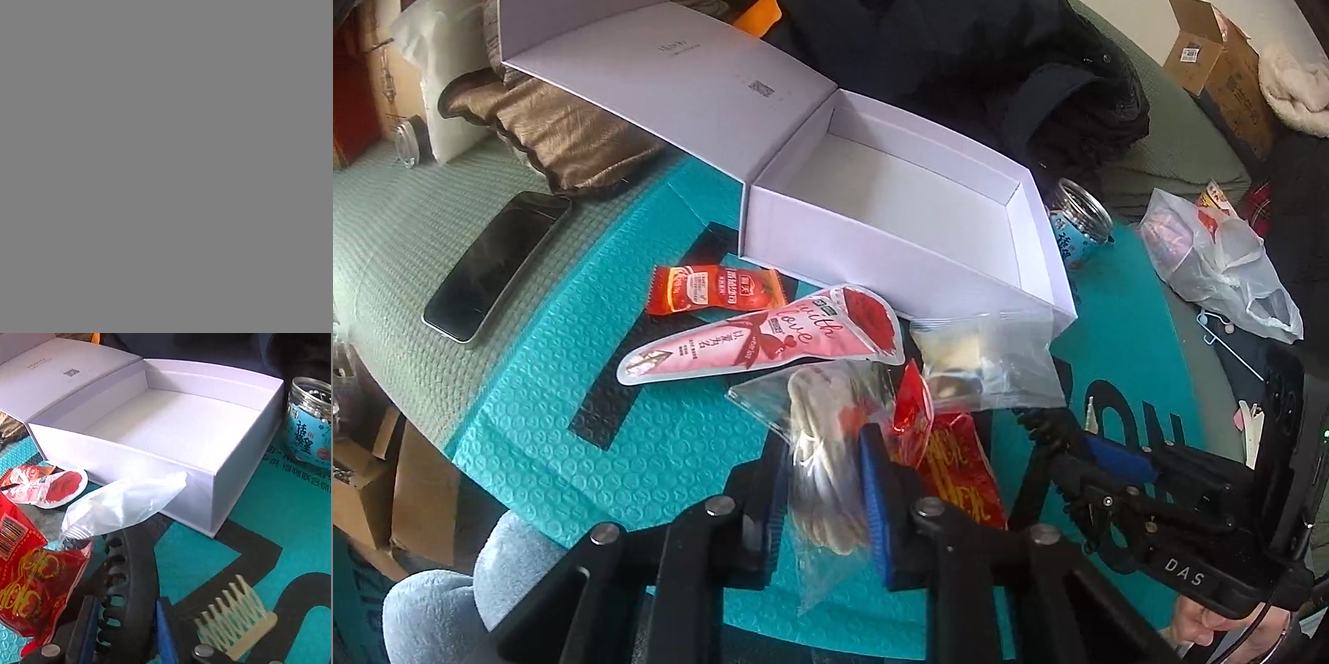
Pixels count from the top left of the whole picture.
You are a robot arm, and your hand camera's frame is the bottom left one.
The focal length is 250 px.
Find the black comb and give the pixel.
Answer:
(127, 582)

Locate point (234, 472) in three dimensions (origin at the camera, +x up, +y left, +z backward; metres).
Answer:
(0.019, -0.050, -0.170)

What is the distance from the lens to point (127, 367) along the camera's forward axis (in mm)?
334

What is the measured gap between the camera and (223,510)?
0.587 feet

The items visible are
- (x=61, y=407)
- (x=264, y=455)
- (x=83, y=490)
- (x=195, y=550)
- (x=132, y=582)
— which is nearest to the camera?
(x=132, y=582)

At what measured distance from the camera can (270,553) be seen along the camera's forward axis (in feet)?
0.55

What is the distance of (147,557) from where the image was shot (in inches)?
5.13

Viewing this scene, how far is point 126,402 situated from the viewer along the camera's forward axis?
0.35 m

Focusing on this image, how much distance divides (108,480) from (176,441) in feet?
0.31

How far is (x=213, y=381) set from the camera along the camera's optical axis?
31.5 cm

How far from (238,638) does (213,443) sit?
0.635 feet

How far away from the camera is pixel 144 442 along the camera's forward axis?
0.27m

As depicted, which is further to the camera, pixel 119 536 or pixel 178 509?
pixel 178 509

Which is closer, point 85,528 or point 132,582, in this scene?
point 132,582

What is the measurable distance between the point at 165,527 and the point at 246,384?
9.02 inches

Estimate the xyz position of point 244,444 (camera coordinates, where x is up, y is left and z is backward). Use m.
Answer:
(0.040, -0.058, -0.170)

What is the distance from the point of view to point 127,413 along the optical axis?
0.33 meters

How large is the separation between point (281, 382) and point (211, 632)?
27.3cm
